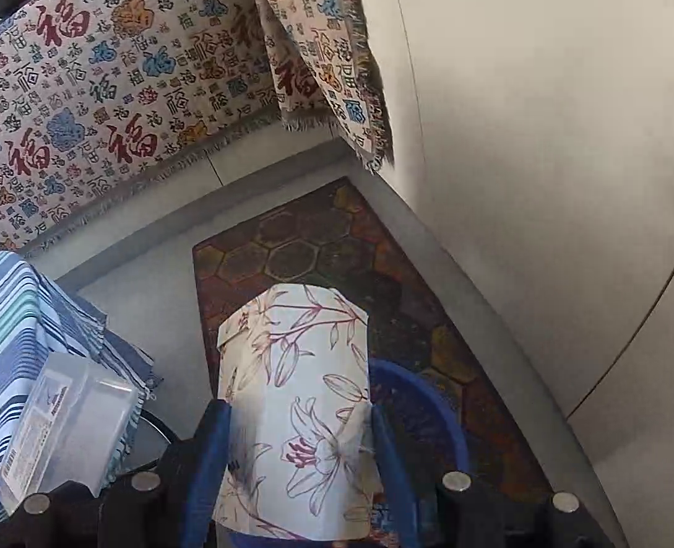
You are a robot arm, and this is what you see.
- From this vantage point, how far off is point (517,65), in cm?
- About 28.9 cm from the camera.
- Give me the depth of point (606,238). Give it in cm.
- That's 28.0 cm.
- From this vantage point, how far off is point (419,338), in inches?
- Close to 26.2 in.
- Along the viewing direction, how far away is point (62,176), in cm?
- The depth is 73.8 cm.
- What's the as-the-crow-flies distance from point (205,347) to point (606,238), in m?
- Best guess: 0.738 m.
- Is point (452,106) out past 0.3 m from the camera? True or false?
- True.
